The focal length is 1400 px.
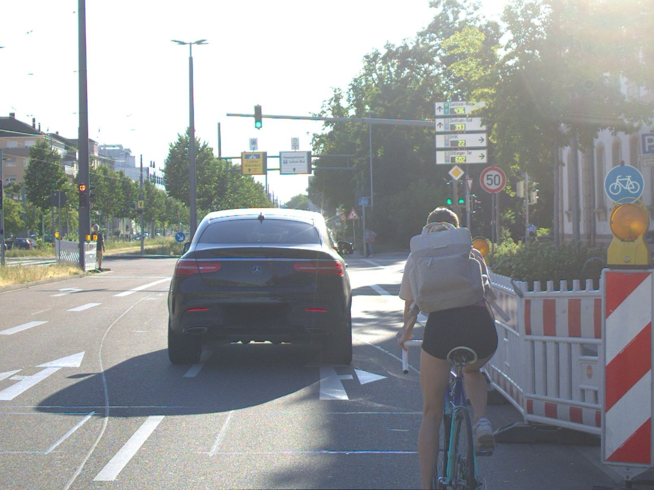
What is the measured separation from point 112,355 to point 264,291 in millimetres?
3345

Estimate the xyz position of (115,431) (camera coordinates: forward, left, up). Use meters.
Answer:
(10.49, 1.58, -1.39)

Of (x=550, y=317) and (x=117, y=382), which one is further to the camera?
(x=117, y=382)

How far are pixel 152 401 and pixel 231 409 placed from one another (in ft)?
3.07

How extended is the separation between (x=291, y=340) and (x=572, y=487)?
256 inches

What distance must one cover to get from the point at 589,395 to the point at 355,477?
1.67 m

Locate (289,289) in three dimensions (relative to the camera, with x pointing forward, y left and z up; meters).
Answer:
(14.26, 0.39, -0.45)

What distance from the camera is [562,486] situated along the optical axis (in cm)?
831

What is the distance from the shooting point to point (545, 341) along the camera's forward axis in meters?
9.74

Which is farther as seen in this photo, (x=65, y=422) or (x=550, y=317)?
(x=65, y=422)

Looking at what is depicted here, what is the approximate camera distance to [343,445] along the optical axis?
986cm

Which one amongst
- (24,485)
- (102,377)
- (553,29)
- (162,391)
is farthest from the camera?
(553,29)

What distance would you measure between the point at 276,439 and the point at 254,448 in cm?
43

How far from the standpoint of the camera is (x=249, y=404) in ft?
39.8

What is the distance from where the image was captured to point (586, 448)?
31.6 ft

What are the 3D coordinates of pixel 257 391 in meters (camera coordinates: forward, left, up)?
(13.14, 0.65, -1.37)

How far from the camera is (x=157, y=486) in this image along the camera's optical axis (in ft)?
27.4

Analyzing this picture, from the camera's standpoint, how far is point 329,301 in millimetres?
14337

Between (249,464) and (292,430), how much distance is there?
1.66 meters

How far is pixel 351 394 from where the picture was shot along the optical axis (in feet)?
42.2

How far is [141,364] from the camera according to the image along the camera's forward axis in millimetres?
15693

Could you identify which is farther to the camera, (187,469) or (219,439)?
(219,439)

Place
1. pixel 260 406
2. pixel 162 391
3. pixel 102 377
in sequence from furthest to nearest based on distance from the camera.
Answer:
1. pixel 102 377
2. pixel 162 391
3. pixel 260 406
